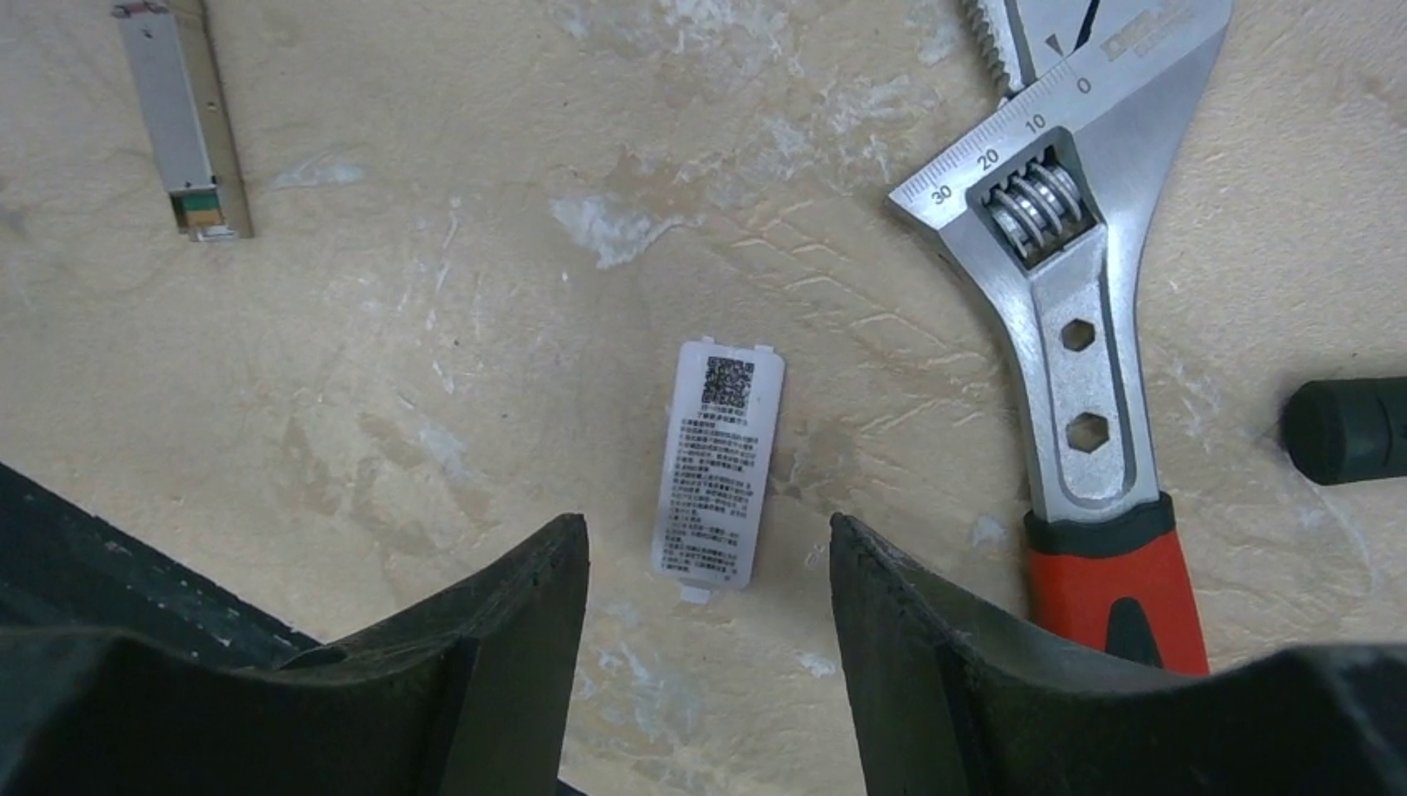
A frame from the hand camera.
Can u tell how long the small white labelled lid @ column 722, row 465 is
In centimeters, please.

6.0 cm

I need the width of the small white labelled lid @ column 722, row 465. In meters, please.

0.024 m

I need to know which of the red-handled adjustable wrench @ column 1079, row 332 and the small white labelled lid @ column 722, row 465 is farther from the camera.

the small white labelled lid

